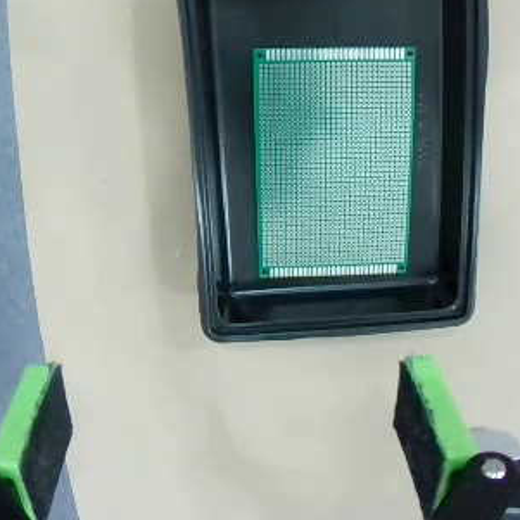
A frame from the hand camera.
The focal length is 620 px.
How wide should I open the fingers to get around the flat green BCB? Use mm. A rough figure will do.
~81 millimeters
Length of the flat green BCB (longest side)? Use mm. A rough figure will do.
~119 millimeters
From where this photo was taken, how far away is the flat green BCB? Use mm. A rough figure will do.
~309 millimeters
